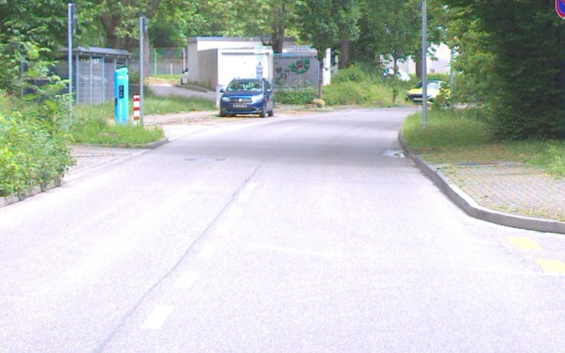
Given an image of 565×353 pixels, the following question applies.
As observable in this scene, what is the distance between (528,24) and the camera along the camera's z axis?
47029 mm

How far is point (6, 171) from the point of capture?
26.2 metres

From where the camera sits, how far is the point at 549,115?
4856 centimetres

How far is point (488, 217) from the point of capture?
2656 centimetres

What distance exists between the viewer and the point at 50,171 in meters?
28.4

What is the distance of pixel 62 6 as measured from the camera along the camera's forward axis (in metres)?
57.0

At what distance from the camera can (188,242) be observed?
21866mm

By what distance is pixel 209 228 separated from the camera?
77.8 ft

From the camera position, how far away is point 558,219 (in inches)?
966
